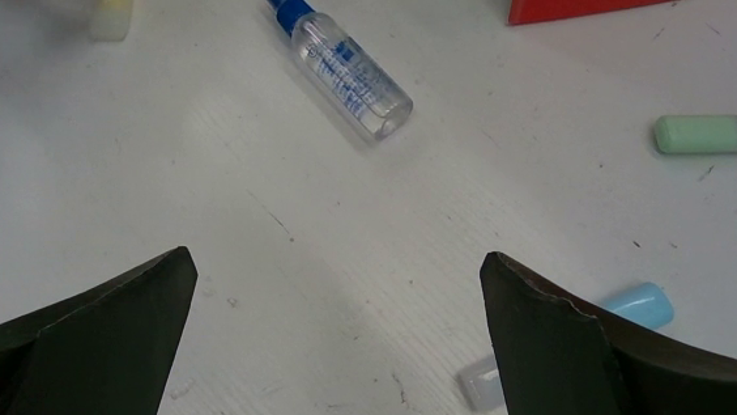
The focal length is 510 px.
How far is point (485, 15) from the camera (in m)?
0.35
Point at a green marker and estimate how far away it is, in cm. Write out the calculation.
Location: (711, 135)
Edge pixels: (714, 115), (714, 153)
Size in pixels = 153 - 115 = 38 px
Actual size ≈ 2.3 cm
Depth = focal length * actual size / size in pixels = 510 * 2.3 / 38 = 30.9 cm
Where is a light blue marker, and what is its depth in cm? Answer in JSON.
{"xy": [634, 304], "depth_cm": 26.9}
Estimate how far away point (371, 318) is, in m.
0.28
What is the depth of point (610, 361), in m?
0.08
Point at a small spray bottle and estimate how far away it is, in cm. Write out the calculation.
Location: (339, 63)
Edge pixels: (309, 78), (351, 38)
Size in pixels = sqrt((351 - 309)^2 + (78 - 38)^2) = 58 px
Actual size ≈ 3.7 cm
Depth = focal length * actual size / size in pixels = 510 * 3.7 / 58 = 32.5 cm
